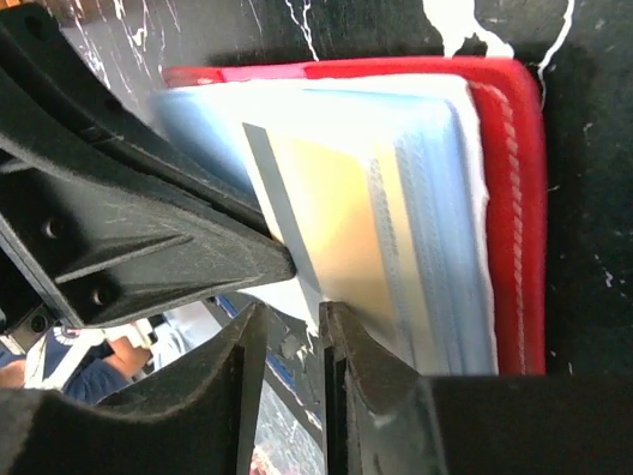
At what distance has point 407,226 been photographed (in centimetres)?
9.8

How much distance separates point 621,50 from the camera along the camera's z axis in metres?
0.063

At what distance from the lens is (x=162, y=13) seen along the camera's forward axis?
190mm

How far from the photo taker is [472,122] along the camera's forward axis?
7.6 centimetres

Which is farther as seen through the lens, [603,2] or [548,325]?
[548,325]

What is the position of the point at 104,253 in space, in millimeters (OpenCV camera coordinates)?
(-72, 6, 159)

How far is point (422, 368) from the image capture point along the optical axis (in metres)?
0.119

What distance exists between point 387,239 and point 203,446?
0.192 ft

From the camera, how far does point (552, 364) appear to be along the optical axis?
10.0 cm

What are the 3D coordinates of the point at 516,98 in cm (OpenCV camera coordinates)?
(3.1, -2.1, 7.3)

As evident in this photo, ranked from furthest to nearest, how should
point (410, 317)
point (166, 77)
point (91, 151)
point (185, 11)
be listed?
point (166, 77) > point (185, 11) > point (91, 151) > point (410, 317)

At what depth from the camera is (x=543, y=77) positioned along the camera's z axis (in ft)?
0.240

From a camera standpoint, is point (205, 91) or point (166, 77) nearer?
point (205, 91)

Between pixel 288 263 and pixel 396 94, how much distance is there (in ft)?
0.262

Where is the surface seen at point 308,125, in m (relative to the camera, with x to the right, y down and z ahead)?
(-0.002, -0.026, 0.111)

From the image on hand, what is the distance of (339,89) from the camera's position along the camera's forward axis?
0.101m

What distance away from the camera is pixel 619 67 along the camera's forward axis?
0.064m

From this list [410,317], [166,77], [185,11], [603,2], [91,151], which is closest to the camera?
[603,2]

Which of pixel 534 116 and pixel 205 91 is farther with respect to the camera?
pixel 205 91

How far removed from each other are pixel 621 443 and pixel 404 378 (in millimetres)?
54

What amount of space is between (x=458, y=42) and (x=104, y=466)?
8.2cm

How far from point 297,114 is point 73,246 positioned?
0.098 metres
